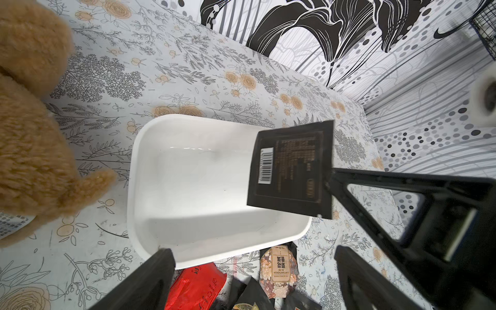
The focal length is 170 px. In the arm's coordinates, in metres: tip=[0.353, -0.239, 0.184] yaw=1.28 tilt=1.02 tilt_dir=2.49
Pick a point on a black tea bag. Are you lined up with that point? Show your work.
Black tea bag: pixel (291, 169)
Spot straight below the gripper: (187, 250)
Gap right in the image ~ 0.054 m
Gap up in the image ~ 0.063 m
Image right, in the arm's axes = (cos(yaw), sin(yaw)) = (cos(1.28), sin(1.28)) = (0.287, 0.958)
Image up, in the arm's axes = (-sin(yaw), cos(yaw)) = (-0.958, 0.287)
Move = gap right * image right + gap up * image up = 0.054 * (0.287, 0.958) + 0.063 * (-0.958, 0.287) = (-0.045, 0.070) m
Goal = tip + move = (0.353, -0.239) + (-0.045, 0.070) = (0.308, -0.169) m
Distance to move = sqrt((-0.045)**2 + 0.070**2) = 0.083 m
Lined up (within 0.02 m)? 0.083 >= 0.02, so no
